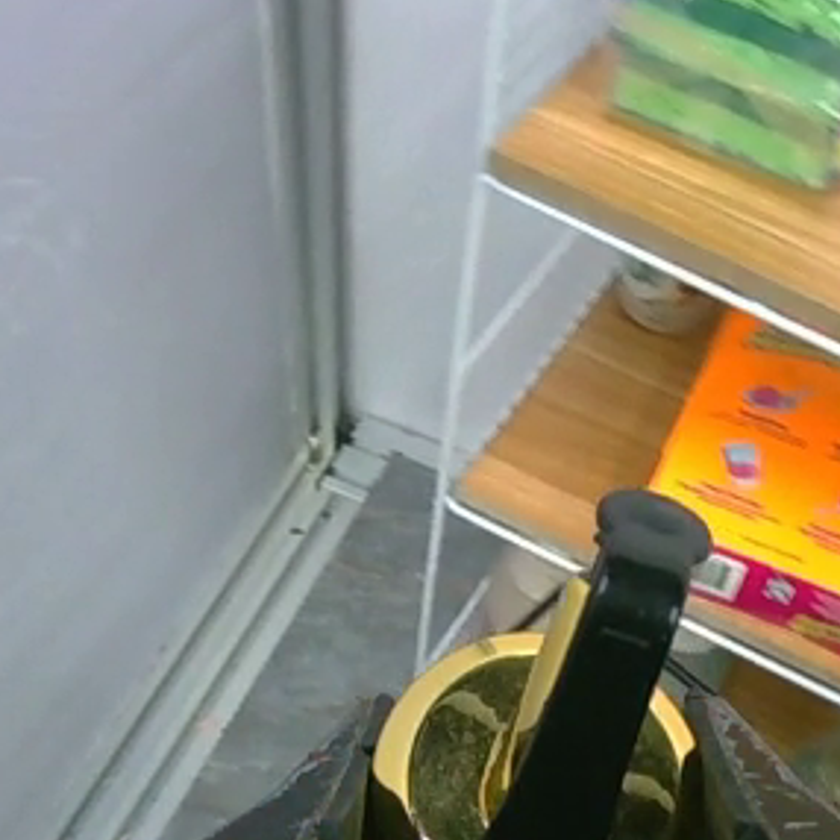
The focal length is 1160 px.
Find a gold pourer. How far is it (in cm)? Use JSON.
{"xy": [533, 797], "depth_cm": 11.0}
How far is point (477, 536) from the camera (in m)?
0.769
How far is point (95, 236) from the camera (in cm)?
49.8
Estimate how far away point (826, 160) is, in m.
0.336
